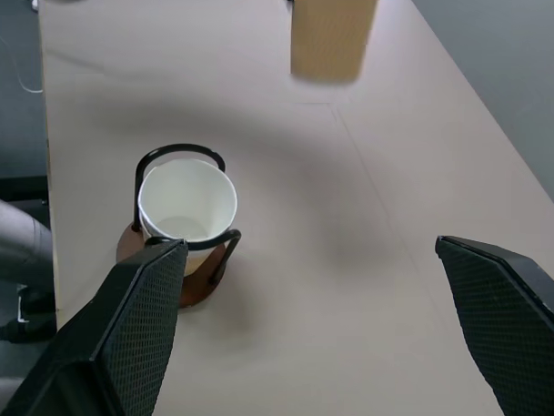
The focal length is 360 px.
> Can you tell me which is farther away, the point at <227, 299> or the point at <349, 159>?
The point at <349, 159>.
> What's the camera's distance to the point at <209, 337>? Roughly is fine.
337 mm.
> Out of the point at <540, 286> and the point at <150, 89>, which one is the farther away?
The point at <150, 89>.
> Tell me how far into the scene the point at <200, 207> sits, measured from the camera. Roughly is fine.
301 mm.
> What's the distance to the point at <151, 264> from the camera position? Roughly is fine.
79 mm.
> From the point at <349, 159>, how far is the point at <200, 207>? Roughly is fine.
283 mm.
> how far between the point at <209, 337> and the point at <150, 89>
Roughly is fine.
311 mm.
